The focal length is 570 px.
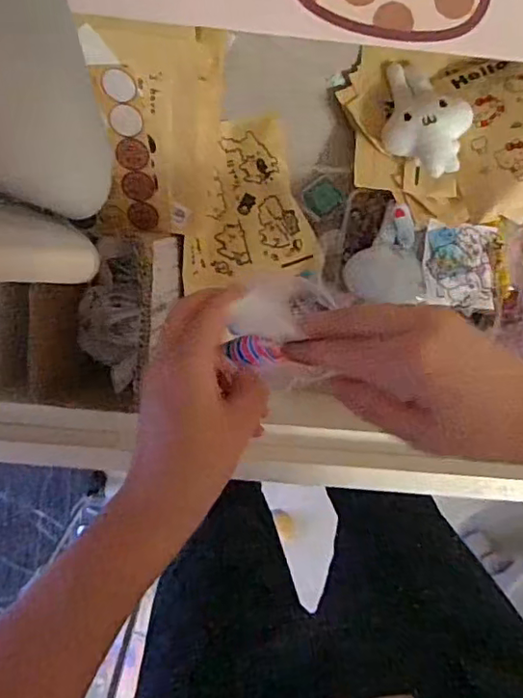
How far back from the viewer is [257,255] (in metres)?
0.513

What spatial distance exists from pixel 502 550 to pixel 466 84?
996 mm

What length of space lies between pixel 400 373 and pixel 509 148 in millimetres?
267

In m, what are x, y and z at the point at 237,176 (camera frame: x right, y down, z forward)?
(-0.023, -0.161, 0.512)

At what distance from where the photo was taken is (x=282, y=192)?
0.504 m

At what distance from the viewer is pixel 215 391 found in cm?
30.8

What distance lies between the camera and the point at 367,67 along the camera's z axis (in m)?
0.496

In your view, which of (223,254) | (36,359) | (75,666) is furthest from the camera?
(223,254)

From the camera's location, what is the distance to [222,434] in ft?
1.007

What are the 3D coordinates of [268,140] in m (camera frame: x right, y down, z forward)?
(0.006, -0.196, 0.510)

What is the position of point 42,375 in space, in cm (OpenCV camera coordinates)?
(-17.5, 1.8, 46.5)

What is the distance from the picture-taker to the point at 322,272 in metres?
0.511

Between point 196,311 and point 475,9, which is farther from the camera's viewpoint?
point 475,9

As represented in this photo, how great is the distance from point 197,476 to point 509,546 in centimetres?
107.3

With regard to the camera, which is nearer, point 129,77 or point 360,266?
point 129,77

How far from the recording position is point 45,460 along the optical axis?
48.0 centimetres

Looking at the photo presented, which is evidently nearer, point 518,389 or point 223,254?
point 518,389

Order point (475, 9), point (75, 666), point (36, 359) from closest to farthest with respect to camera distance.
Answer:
1. point (75, 666)
2. point (475, 9)
3. point (36, 359)

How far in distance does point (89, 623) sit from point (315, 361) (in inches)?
6.42

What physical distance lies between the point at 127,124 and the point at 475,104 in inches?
11.45

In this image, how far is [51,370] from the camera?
1.537 ft

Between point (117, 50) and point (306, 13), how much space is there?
134 millimetres

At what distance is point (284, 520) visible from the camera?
1.292 metres
